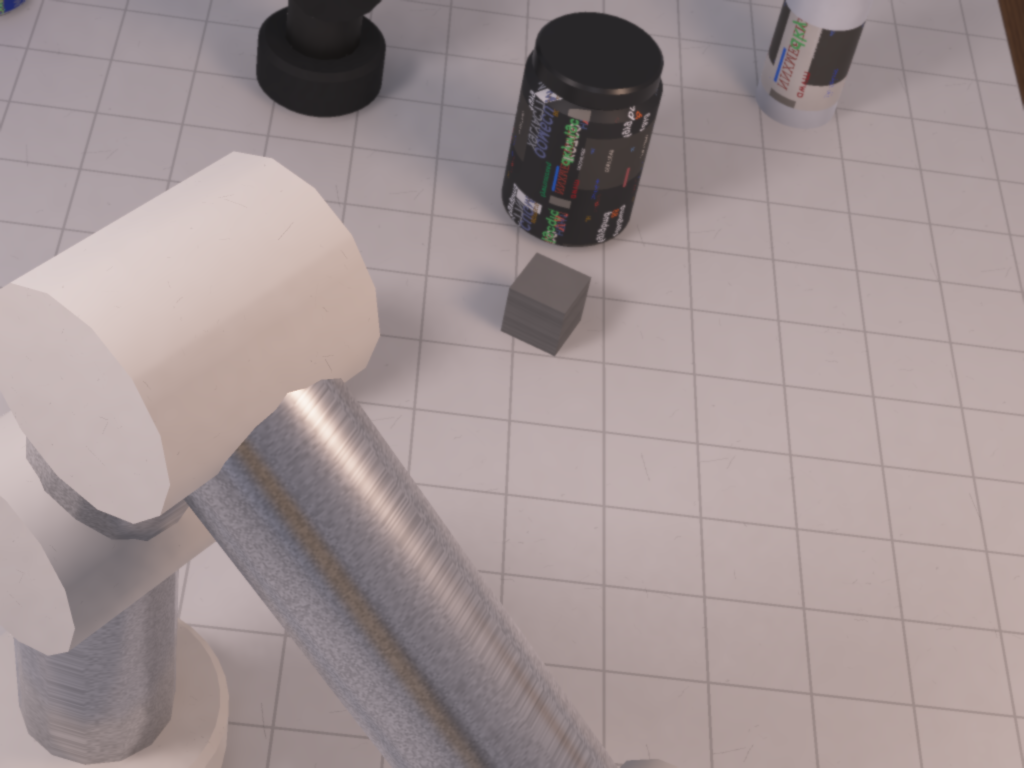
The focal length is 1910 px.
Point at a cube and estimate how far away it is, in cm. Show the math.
Location: (545, 304)
Opposite edges: (527, 342), (563, 264)
Size in the image = sqrt((563 - 527)^2 + (342 - 264)^2) = 86 px
Physical size: about 4.8 cm
Depth = focal length * physical size / size in the image = 1910 * 4.8 / 86 = 106.6 cm
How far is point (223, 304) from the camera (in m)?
0.592
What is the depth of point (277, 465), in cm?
61.7
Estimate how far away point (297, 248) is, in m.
0.612
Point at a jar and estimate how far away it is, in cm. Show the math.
Location: (582, 129)
Opposite edges: (552, 243), (609, 15)
Size in the image = sqrt((609 - 552)^2 + (243 - 15)^2) = 235 px
Physical size: about 13.6 cm
Depth = focal length * physical size / size in the image = 1910 * 13.6 / 235 = 110.5 cm
